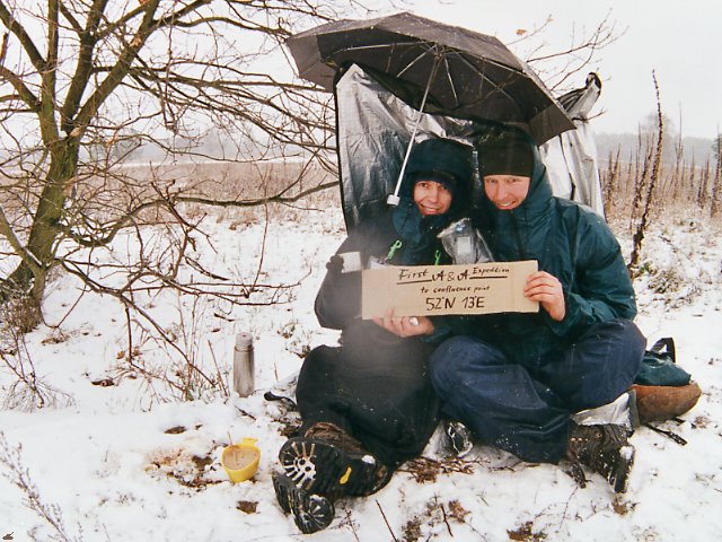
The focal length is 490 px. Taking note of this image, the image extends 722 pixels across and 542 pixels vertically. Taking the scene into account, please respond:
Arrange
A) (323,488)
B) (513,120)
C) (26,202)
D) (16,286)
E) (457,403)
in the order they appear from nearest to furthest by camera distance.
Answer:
(323,488) < (457,403) < (513,120) < (26,202) < (16,286)

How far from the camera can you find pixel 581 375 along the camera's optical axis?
2.24 metres

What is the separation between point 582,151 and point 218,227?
7.51m

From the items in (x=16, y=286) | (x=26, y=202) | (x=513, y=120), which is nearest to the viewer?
(x=513, y=120)

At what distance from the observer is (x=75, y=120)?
12.7 feet

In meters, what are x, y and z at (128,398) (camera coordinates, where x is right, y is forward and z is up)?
(-1.75, 3.66, -0.96)

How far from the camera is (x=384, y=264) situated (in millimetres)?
2609

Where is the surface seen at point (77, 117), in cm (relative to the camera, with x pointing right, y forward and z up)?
(-238, 408, 128)

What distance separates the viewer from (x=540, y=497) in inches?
82.6

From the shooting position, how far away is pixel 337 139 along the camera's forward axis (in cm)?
291

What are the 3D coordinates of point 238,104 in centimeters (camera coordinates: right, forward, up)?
(-100, 398, 136)

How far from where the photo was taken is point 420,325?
2.39m

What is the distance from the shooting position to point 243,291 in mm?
3010

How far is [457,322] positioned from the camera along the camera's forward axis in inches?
96.7

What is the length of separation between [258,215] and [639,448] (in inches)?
335

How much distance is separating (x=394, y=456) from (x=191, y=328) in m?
3.44

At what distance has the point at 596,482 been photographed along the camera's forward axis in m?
2.19

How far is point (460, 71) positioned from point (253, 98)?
190 centimetres

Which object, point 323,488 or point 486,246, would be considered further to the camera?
point 486,246

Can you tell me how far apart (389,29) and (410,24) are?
0.53 feet

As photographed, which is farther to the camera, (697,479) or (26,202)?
(26,202)

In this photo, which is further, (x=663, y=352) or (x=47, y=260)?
(x=47, y=260)

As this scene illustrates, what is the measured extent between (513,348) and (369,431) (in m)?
0.83
